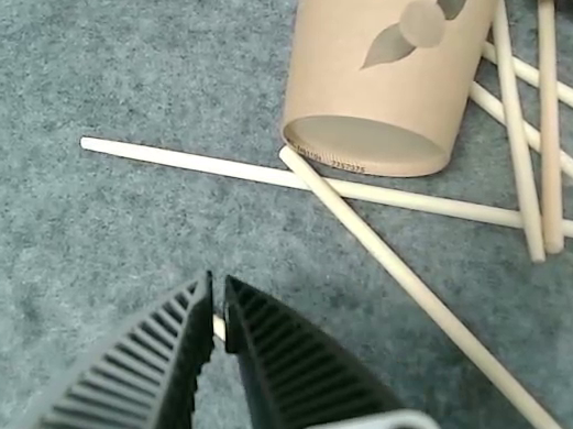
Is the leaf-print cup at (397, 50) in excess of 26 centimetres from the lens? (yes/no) no
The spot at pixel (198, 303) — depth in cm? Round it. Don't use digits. eleven centimetres
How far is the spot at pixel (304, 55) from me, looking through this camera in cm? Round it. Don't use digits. fourteen centimetres
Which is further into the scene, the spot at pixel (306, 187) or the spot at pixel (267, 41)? the spot at pixel (267, 41)
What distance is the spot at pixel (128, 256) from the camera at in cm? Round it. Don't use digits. seventeen centimetres
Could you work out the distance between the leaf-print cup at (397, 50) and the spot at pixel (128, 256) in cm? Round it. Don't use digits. eleven centimetres
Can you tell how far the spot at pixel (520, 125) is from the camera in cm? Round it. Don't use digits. seventeen centimetres
